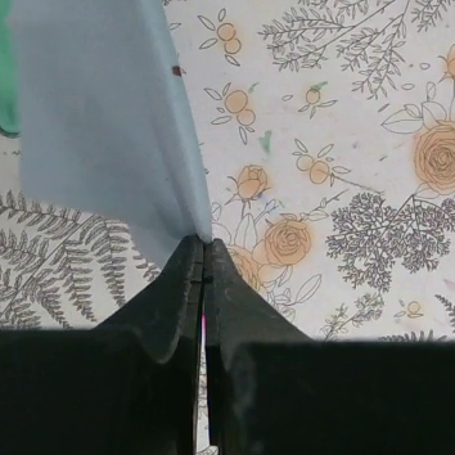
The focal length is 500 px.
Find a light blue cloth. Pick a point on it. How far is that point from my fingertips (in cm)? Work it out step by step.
Where the fingertips would meet: pixel (202, 247), depth ~ 14.9 cm
Light blue cloth: pixel (108, 131), depth ~ 15.8 cm
Ahead = object depth - fingertip depth = 15.8 - 14.9 = 0.9 cm
Right of the fingertips ~ -3.0 cm
Down from the fingertips ~ -3.5 cm
Total distance = sqrt(ahead**2 + right**2 + down**2) = sqrt(0.9**2 + (-3.0)**2 + (-3.5)**2) = 4.7 cm
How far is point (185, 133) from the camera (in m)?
0.16
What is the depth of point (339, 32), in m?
0.27
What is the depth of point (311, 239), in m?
0.28
